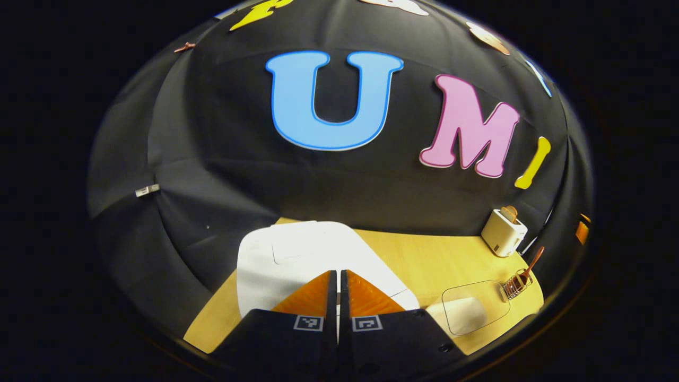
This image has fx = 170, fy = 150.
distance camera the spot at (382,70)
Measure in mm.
~285 mm
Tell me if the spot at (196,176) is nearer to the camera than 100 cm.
yes
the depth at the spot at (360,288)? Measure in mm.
~107 mm
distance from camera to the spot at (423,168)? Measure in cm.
~43.1 cm
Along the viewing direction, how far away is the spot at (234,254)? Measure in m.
~0.578 m
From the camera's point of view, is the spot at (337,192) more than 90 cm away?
no
